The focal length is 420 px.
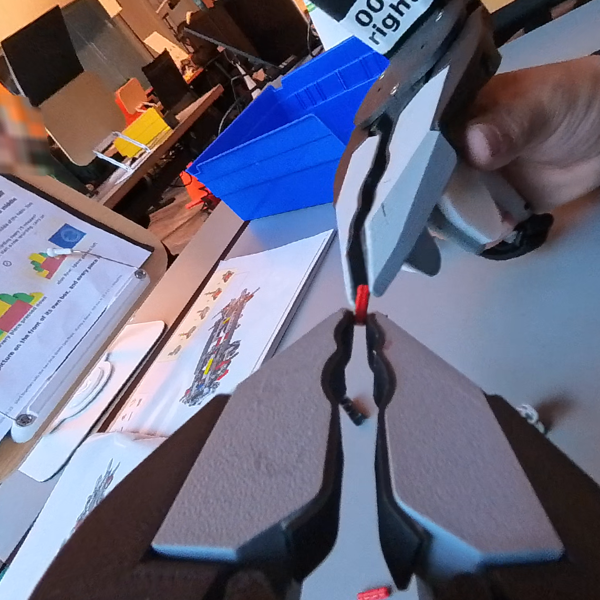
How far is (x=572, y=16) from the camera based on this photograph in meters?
0.478

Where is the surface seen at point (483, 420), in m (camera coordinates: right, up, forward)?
(0.039, -0.025, 0.081)

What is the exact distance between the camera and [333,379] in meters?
0.100

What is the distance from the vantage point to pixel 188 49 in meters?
5.526

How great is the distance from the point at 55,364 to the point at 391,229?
406mm

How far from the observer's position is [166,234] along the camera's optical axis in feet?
12.701

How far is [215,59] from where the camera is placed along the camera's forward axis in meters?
4.315

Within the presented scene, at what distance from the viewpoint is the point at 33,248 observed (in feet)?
1.695

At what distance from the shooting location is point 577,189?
227mm

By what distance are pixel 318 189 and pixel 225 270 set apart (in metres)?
0.157

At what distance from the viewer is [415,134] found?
0.564ft

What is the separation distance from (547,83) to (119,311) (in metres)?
0.438

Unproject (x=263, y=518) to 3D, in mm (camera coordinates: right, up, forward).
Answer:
(-6, -36, 66)
